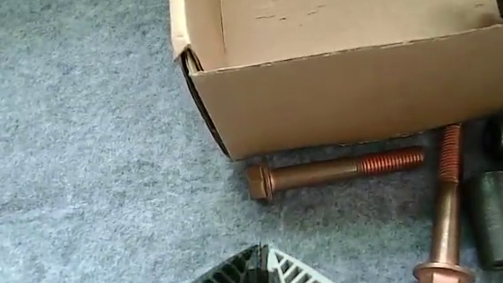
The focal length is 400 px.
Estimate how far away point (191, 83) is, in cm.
11.5
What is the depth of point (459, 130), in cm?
15.8
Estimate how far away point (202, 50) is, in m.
0.124
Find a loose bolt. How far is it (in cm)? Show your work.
Pixel: (335, 172)
Edge pixels: (248, 184), (422, 164)
Span in pixels = √((422 − 248)² + (184 − 164)²) = 175 px
True span ≈ 6.8 cm
Distance from the camera = focal length × true span ÷ span in pixels = 400 × 6.8 ÷ 175 = 15.5 cm
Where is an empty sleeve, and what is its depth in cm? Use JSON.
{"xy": [499, 219], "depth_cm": 13.2}
